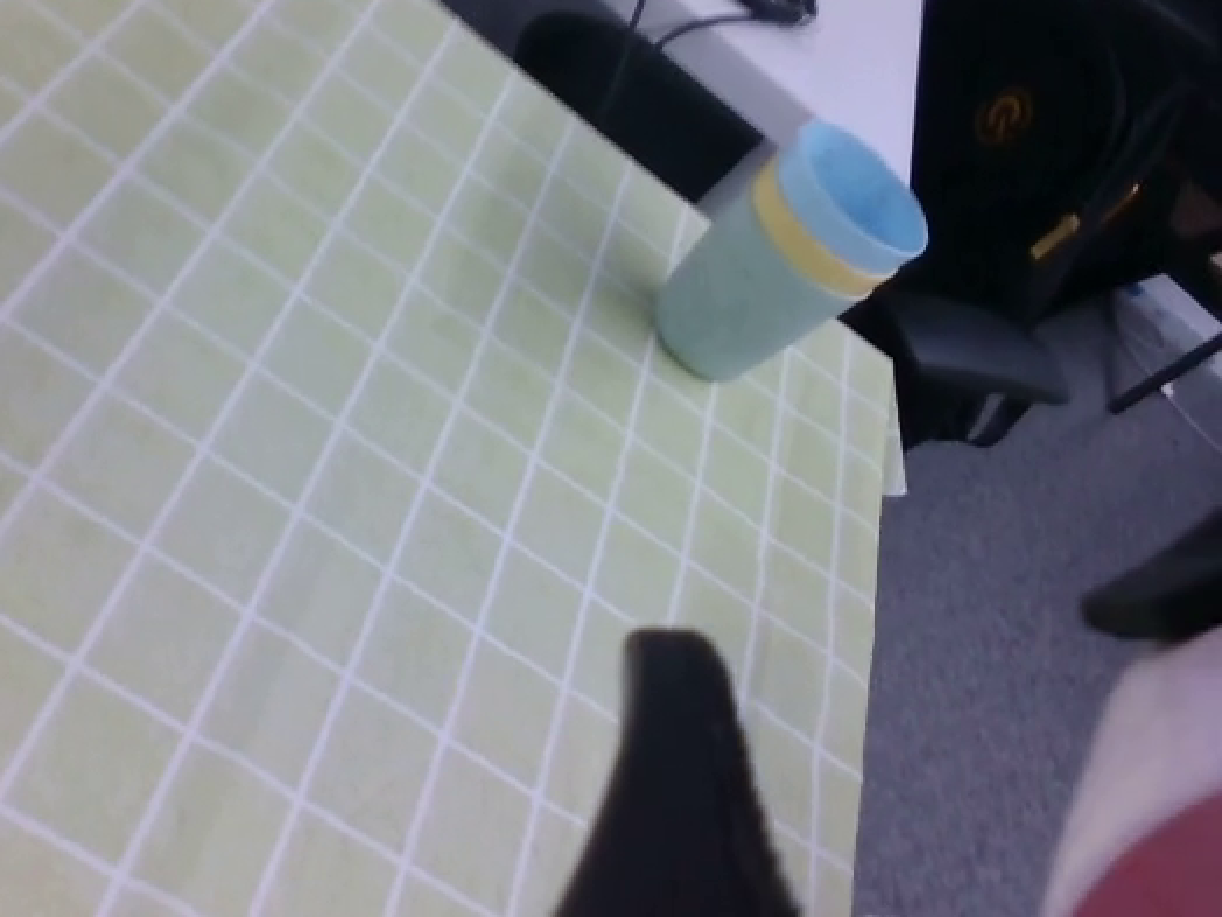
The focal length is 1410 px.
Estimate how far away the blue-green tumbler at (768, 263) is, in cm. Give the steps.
Physical size ~ 12.5 cm
Edges: (665, 348), (890, 166)
Size in pixels = sqrt((890 - 665)**2 + (348 - 166)**2) = 289 px
Depth = focal length * physical size / size in pixels = 1410 * 12.5 / 289 = 61.0 cm
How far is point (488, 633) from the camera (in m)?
0.478
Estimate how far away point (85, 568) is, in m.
0.405
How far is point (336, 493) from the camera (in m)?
0.478
